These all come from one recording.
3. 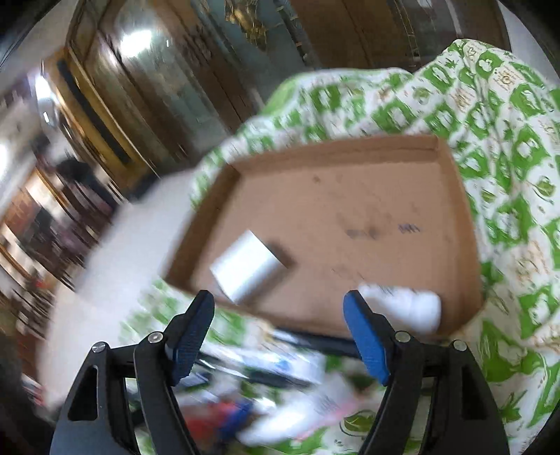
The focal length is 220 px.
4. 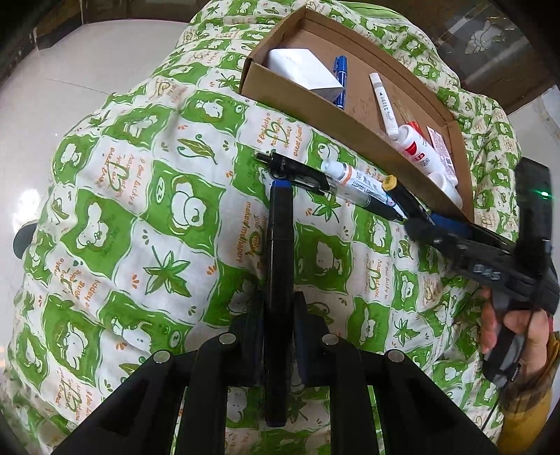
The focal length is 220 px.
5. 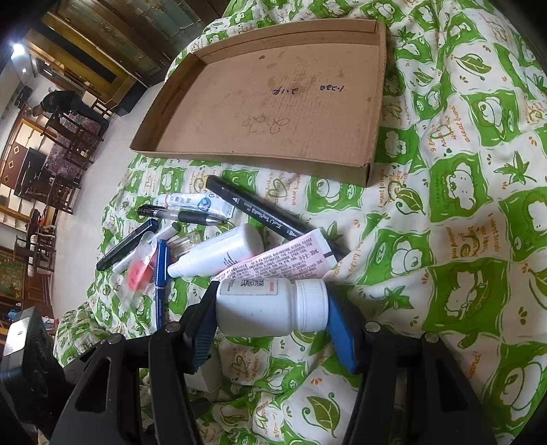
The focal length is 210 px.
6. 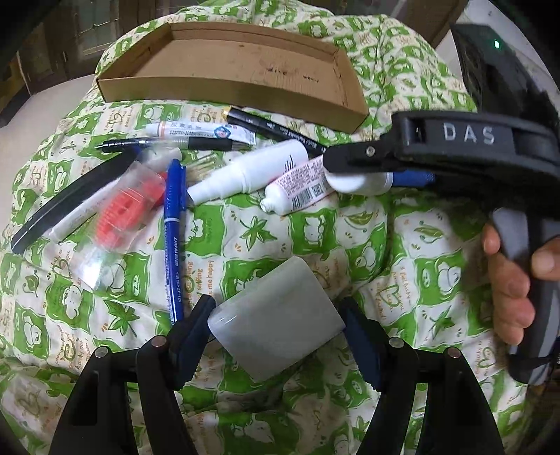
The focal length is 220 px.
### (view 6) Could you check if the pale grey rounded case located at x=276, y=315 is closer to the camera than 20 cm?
Yes.

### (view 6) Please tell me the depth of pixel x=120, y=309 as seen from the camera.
11 cm.

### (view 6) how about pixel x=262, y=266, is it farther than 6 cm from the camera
Yes.

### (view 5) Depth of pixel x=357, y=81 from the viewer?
16 cm.

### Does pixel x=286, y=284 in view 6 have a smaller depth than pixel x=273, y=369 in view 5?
Yes.

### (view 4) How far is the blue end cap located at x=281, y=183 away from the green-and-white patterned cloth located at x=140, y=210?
8 cm.

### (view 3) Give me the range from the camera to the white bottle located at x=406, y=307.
12 cm.

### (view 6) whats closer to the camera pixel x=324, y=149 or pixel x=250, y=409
Pixel x=250, y=409.

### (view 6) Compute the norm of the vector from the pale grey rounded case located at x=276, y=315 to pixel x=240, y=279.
5 cm.

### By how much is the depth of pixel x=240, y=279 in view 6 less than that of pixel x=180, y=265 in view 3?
11 cm.

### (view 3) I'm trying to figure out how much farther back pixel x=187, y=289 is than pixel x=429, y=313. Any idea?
13 cm.

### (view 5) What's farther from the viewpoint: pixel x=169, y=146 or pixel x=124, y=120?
Pixel x=124, y=120.

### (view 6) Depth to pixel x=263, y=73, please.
22 cm.

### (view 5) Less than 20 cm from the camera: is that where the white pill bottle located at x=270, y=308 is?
Yes.

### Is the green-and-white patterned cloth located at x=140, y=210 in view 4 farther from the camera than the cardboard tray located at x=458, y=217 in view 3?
No.

